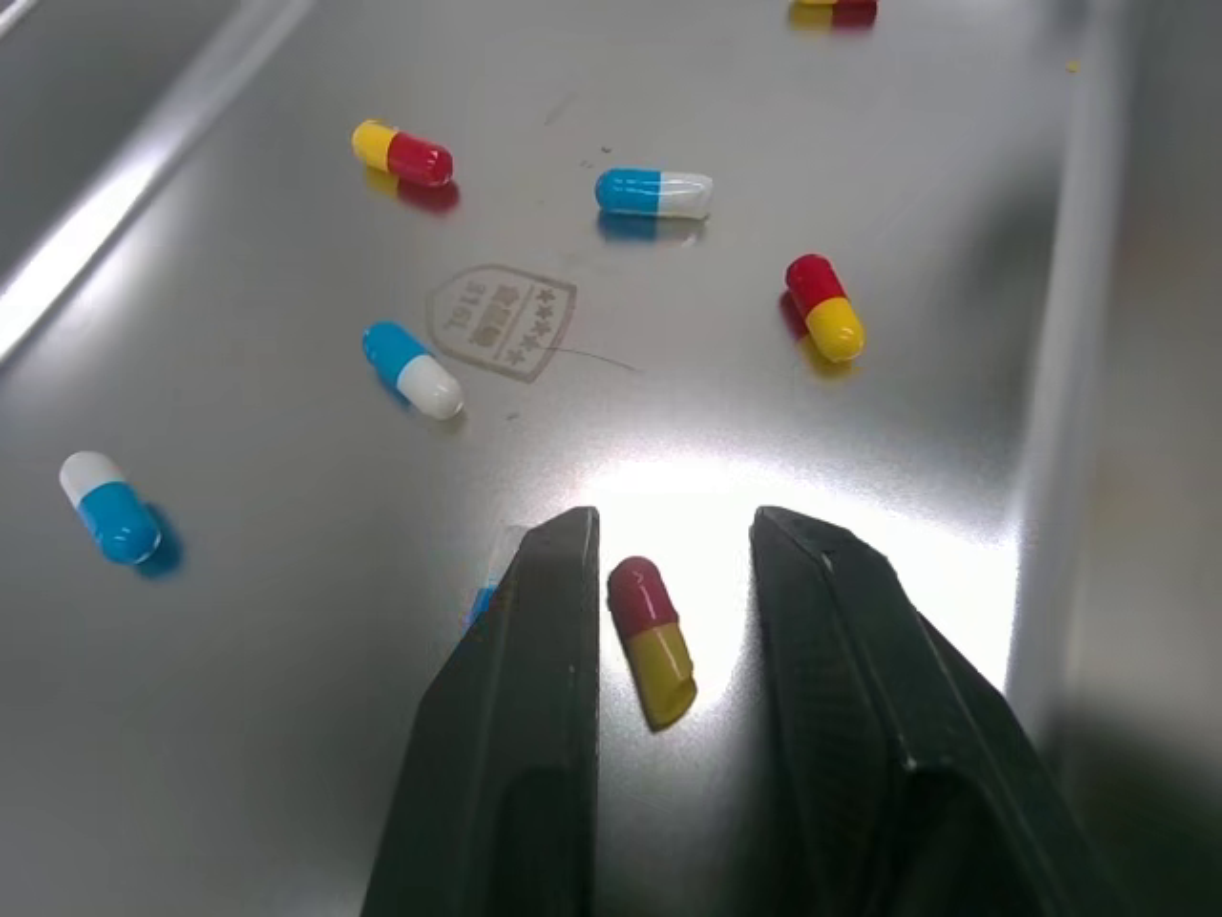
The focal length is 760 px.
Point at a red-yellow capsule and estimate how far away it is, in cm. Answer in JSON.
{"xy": [653, 637], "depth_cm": 9.5}
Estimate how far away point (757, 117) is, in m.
0.139
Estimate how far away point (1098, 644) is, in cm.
8.8
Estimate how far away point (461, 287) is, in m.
0.125
